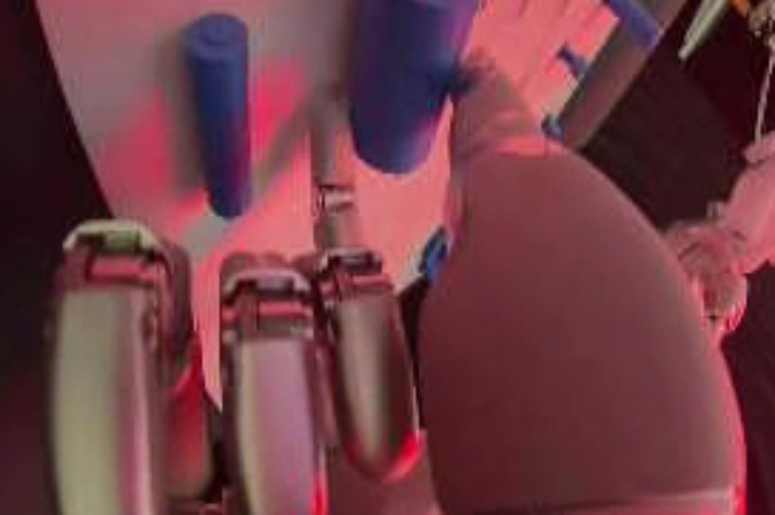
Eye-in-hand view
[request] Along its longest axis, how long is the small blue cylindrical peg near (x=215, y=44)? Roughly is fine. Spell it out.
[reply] five centimetres
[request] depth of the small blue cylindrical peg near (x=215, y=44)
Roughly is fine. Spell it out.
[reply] eight centimetres
